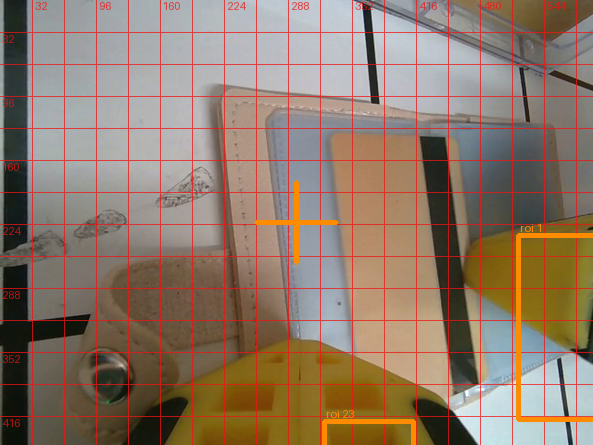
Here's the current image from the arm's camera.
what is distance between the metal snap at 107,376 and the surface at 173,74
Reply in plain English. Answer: The segment joining the metal snap at 107,376 and the surface at 173,74 has a length of 7.0 cm.
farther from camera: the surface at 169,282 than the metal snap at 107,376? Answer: Yes
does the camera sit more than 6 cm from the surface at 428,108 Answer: Yes
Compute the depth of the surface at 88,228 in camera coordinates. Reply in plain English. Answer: The camera's distance to the surface at 88,228 comes out to 7.8 cm.
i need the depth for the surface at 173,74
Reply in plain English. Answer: The depth of the surface at 173,74 is 9.1 cm.
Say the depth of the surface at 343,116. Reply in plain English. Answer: Relative to the camera, the surface at 343,116 sits at a depth of 11.6 cm.
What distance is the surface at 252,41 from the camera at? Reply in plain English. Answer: The range from the camera to the surface at 252,41 is 10.4 cm.
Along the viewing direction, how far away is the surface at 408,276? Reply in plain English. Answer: Measured from the camera, the surface at 408,276 is 11.5 cm away.
